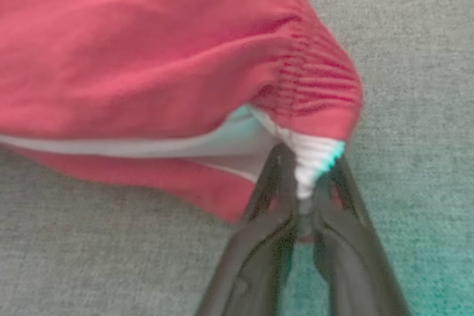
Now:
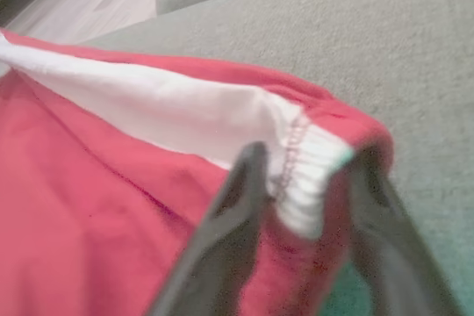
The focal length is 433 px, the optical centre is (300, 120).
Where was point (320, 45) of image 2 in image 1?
out of view
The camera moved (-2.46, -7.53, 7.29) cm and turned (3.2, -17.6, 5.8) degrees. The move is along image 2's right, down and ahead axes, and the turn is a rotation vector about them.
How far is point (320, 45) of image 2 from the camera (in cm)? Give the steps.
In image 1: out of view, so can't triangulate
Depth: about 19.8 cm
